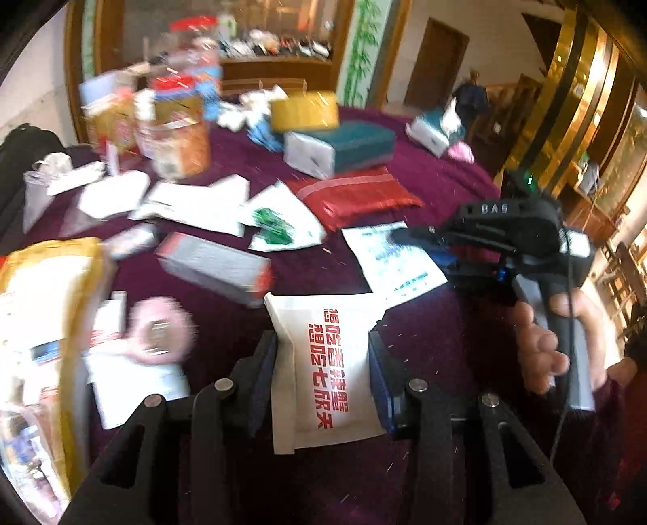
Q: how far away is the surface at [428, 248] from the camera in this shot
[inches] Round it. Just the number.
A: 8
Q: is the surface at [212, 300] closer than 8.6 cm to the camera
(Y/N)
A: N.
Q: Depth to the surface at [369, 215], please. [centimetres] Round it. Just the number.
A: 28
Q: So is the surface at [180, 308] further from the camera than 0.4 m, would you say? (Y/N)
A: N.
